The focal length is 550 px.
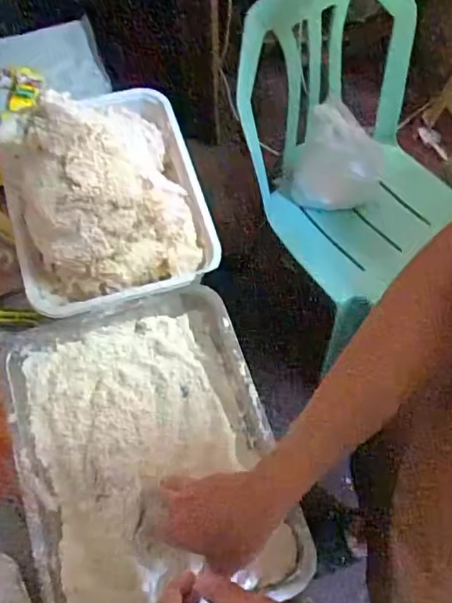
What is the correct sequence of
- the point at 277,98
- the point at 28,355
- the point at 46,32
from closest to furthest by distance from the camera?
the point at 28,355, the point at 46,32, the point at 277,98

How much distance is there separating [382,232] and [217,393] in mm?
662

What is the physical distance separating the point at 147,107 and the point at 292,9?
1.267 feet

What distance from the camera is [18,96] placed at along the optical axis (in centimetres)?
81.3

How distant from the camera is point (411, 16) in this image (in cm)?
109.6

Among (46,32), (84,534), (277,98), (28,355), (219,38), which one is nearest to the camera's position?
(84,534)

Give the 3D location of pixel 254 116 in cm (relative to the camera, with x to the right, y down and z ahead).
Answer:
(5.8, -37.9, 113.8)

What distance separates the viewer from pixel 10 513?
595 mm

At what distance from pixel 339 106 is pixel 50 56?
0.53 meters

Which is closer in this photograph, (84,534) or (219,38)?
(84,534)

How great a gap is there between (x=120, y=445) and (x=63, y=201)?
0.27 m

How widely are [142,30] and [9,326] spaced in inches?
41.57

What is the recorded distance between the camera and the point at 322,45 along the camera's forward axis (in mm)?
1061

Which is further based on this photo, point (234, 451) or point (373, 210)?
point (373, 210)

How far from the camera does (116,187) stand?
0.59 m

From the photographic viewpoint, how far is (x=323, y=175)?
1.11m

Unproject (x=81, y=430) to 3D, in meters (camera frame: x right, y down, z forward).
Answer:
(-0.160, 0.143, 0.606)

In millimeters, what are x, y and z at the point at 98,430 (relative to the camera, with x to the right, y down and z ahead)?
(-142, 143, 608)

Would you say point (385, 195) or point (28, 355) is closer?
point (28, 355)

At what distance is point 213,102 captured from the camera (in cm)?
171.7

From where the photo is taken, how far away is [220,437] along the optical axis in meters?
0.62

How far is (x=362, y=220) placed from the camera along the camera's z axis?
115.6 cm

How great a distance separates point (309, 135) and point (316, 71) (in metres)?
0.15
